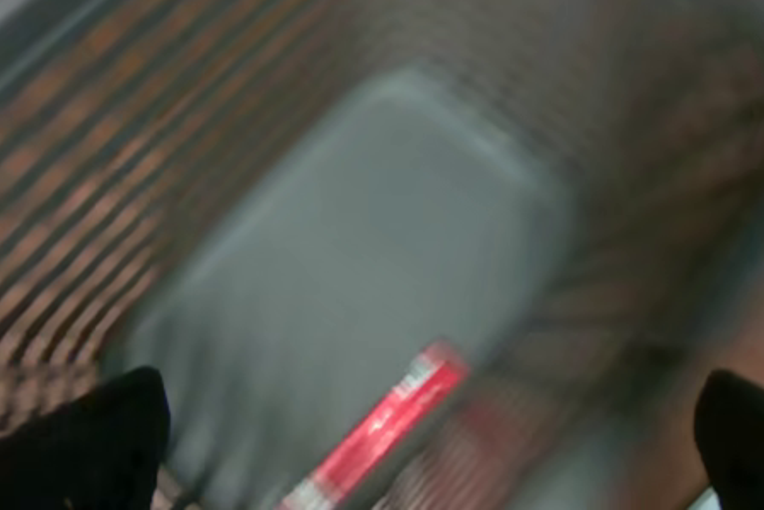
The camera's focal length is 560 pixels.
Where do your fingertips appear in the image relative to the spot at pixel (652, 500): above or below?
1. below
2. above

2. above

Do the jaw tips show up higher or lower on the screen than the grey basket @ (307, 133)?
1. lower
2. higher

1. lower

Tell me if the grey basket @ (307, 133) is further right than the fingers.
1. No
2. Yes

1. No

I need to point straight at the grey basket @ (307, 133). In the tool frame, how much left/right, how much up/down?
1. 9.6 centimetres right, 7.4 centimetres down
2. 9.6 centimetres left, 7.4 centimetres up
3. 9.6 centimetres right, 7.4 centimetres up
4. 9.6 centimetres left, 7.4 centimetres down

4. 9.6 centimetres left, 7.4 centimetres down

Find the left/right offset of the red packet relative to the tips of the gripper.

0.7 centimetres right.

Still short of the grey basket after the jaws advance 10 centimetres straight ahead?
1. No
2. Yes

2. Yes

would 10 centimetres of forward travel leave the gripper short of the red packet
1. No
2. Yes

2. Yes

